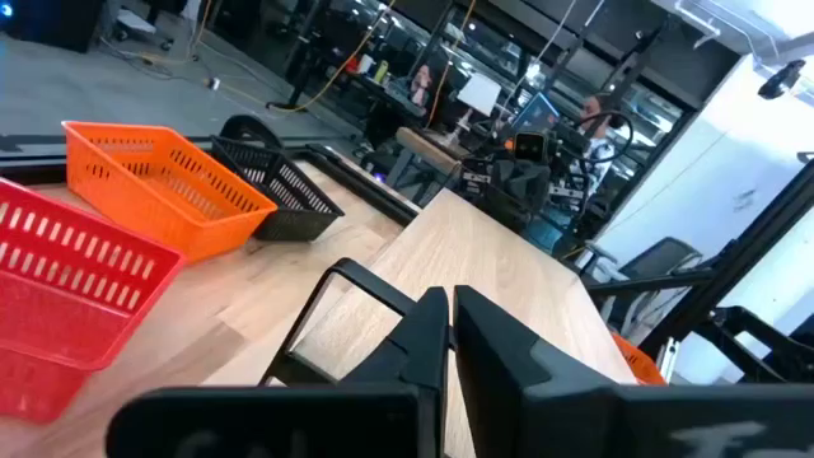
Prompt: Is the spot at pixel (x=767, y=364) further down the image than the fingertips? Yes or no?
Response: yes

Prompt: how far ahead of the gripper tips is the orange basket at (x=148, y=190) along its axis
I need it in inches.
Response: 8.5 inches

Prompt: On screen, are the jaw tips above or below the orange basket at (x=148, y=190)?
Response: below

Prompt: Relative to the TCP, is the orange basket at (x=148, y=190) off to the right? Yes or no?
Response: no

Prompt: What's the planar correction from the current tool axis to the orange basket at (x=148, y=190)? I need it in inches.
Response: 8.6 inches left / 0.9 inches down

